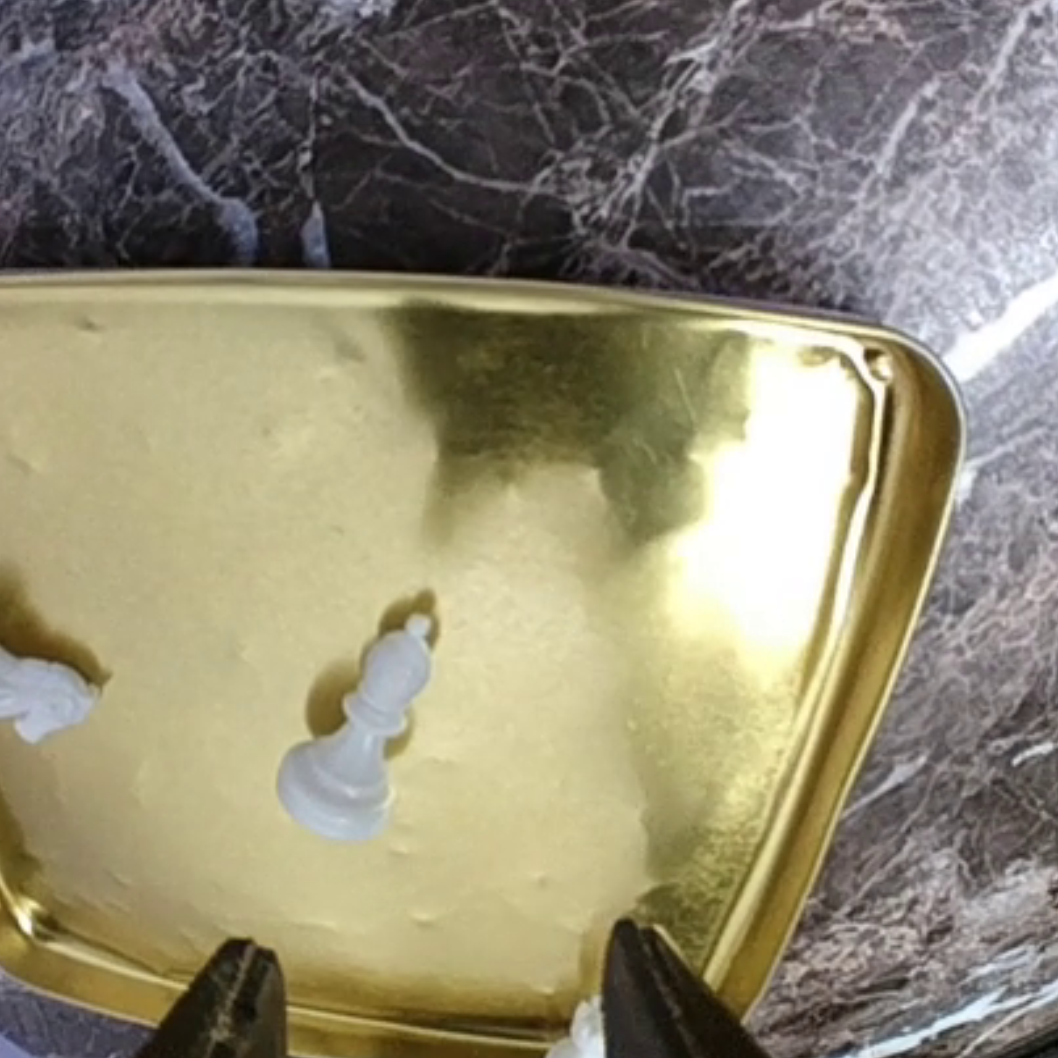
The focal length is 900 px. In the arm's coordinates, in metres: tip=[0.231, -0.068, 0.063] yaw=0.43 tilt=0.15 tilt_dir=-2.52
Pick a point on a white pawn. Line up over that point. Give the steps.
White pawn: pixel (332, 781)
Spot straight below the gripper: (491, 698)
Error right in the picture ≈ -0.023 m
Error up in the picture ≈ -0.008 m
Picture right, in the arm's axes = (cos(yaw), sin(yaw)) = (cos(0.43), sin(0.43)) = (0.909, 0.417)
Picture up, in the arm's axes = (-sin(yaw), cos(yaw)) = (-0.417, 0.909)
Move = error right × picture right + error up × picture up = -0.023 × (0.909, 0.417) + (-0.008) × (-0.417, 0.909) = (-0.018, -0.017) m
Target = tip + move = (0.231, -0.068) + (-0.018, -0.017) = (0.213, -0.085) m
Length of the move = √((-0.018)² + (-0.017)²) = 0.025 m
Already lined up (within 0.02 m)? 0.025 ≥ 0.02, so no
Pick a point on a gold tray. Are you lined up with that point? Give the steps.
Gold tray: pixel (660, 507)
Spot straight below the gripper: (491, 698)
Error right in the picture ≈ 0.023 m
Error up in the picture ≈ 0.035 m
Picture right, in the arm's axes = (cos(yaw), sin(yaw)) = (cos(0.43), sin(0.43)) = (0.909, 0.417)
Picture up, in the arm's axes = (-sin(yaw), cos(yaw)) = (-0.417, 0.909)
Move = error right × picture right + error up × picture up = 0.023 × (0.909, 0.417) + 0.035 × (-0.417, 0.909) = (0.006, 0.041) m
Target = tip + move = (0.231, -0.068) + (0.006, 0.041) = (0.237, -0.027) m
Length of the move = √(0.006² + 0.041²) = 0.041 m
Lined up (within 0.02 m)? 0.041 ≥ 0.02, so no
